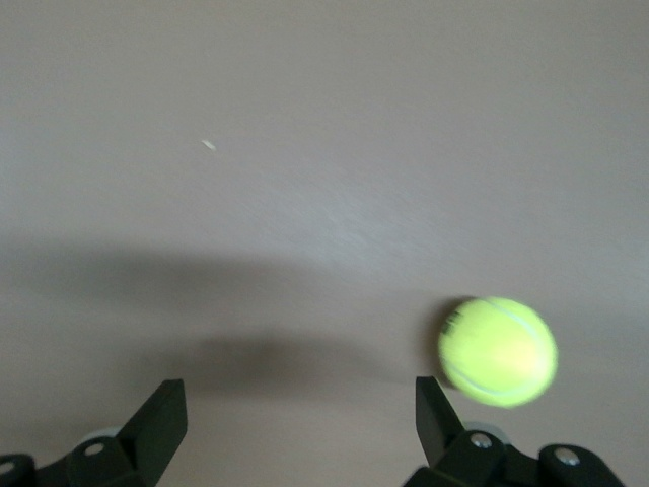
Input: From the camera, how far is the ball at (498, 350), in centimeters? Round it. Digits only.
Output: 23
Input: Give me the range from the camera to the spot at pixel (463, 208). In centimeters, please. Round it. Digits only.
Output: 28
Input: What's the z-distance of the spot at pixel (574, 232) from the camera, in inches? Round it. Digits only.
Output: 11
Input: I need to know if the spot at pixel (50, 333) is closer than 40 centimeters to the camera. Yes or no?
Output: Yes
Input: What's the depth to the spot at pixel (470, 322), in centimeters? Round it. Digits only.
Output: 24
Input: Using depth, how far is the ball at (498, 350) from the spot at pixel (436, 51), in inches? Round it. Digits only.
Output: 8
